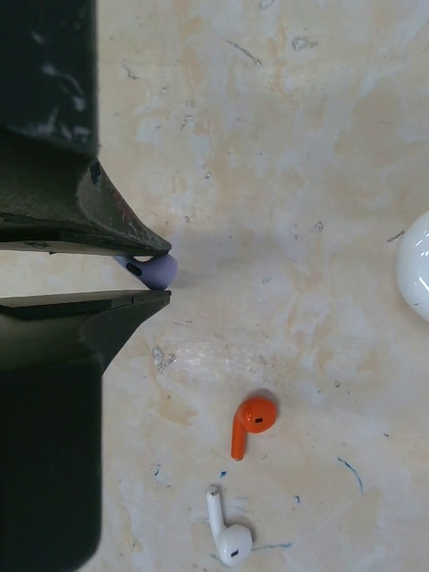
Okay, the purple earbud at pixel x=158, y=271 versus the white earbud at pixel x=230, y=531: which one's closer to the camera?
the purple earbud
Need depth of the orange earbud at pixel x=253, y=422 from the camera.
14.9 cm
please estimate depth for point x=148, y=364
17.3 cm
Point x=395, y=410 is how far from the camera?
14.6 cm
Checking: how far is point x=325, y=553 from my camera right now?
15.6 cm
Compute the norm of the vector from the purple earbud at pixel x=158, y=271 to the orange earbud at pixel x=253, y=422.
7.6 cm
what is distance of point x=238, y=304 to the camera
16.0 cm
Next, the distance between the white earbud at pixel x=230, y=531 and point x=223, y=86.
20.4 cm
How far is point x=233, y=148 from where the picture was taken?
15.8 cm
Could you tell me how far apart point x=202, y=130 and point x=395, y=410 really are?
14.9 cm
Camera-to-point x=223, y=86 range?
15.7 cm
